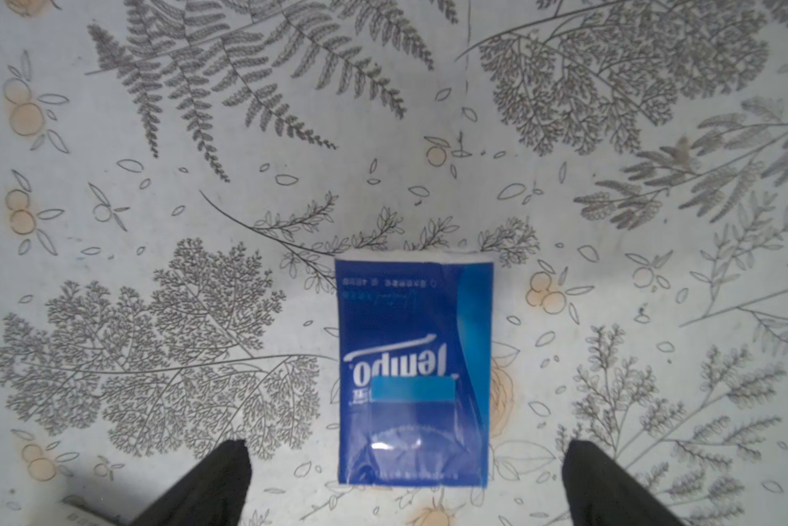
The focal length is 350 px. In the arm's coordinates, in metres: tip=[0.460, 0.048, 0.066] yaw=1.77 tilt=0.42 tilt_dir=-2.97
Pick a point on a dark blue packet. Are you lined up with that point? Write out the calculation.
Dark blue packet: pixel (412, 374)
Spot straight below the gripper: (407, 424)
Gap right in the picture ~ 0.001 m
Gap up in the picture ~ 0.016 m
Picture right, in the arm's axes = (cos(yaw), sin(yaw)) = (cos(1.77), sin(1.77)) = (-0.198, 0.980)
Picture up, in the arm's axes = (-sin(yaw), cos(yaw)) = (-0.980, -0.198)
Move = gap right * picture right + gap up * picture up = 0.001 * (-0.198, 0.980) + 0.016 * (-0.980, -0.198) = (-0.016, -0.002) m
New position = tip + move = (0.460, 0.048) + (-0.016, -0.002) = (0.444, 0.046) m
Length of the move = sqrt((-0.016)**2 + (-0.002)**2) = 0.016 m
Lined up (within 0.02 m)? 0.016 < 0.02, so yes
